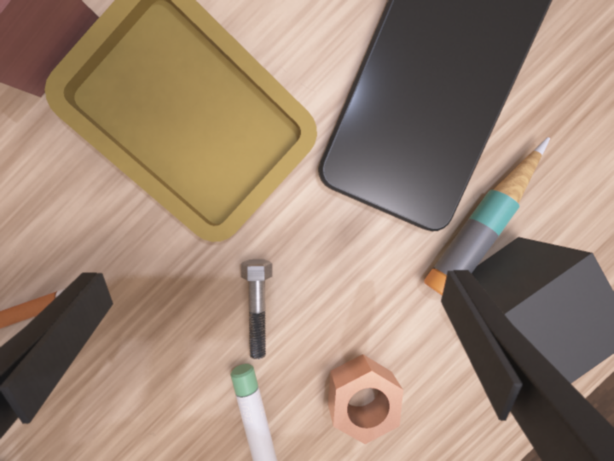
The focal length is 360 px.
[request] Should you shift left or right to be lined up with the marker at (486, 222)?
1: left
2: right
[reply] 2
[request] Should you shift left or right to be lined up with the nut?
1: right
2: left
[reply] 1
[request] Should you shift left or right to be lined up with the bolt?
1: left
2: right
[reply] 1
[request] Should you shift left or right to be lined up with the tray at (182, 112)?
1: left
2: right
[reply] 1
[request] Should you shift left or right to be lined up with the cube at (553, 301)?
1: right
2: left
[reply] 1
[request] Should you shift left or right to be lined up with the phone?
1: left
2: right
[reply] 2
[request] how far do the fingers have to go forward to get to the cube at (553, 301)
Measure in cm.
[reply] 2.0 centimetres
